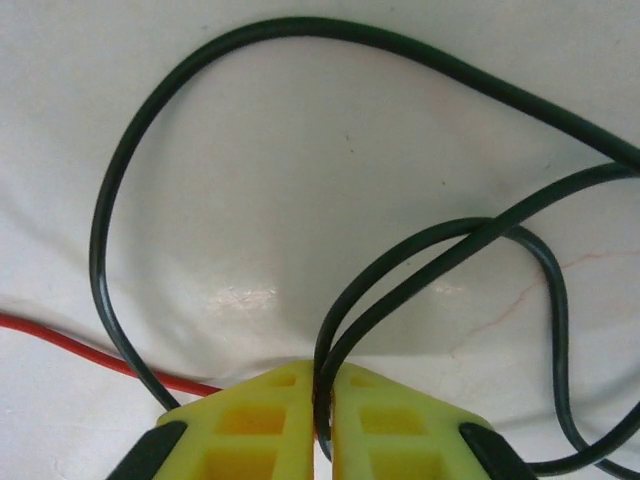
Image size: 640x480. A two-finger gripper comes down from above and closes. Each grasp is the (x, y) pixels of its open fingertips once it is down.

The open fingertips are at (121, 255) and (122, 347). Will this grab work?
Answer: No

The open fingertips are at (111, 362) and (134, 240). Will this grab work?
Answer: No

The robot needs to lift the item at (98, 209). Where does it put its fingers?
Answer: [[77, 307], [168, 302]]

